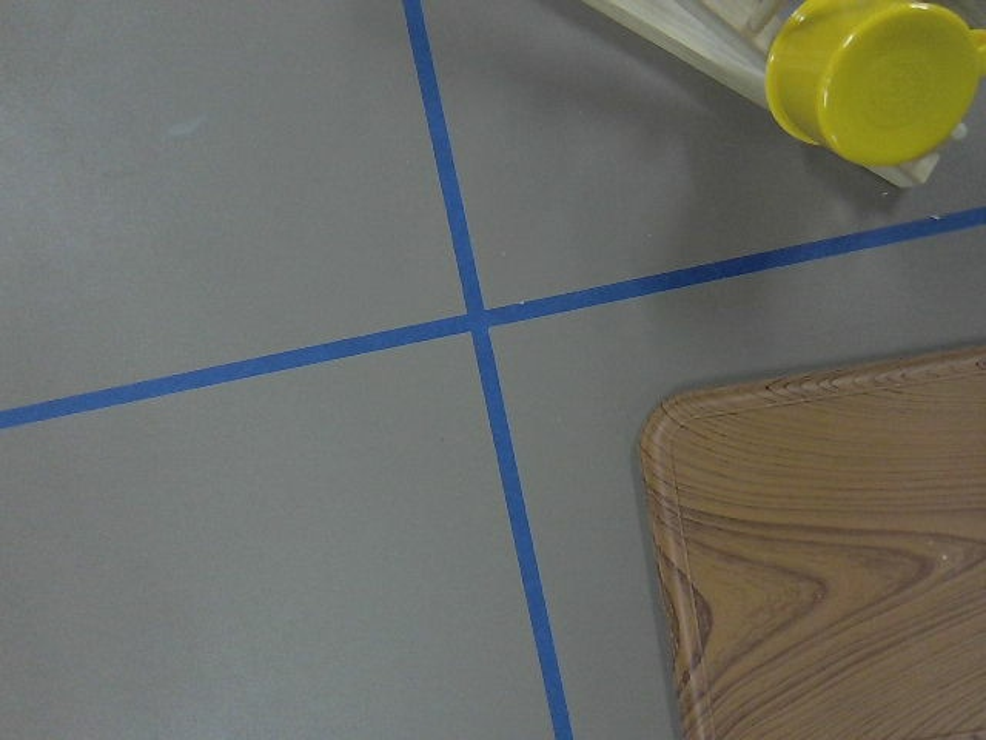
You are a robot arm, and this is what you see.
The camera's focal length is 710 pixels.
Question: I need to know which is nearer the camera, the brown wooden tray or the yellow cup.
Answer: The yellow cup

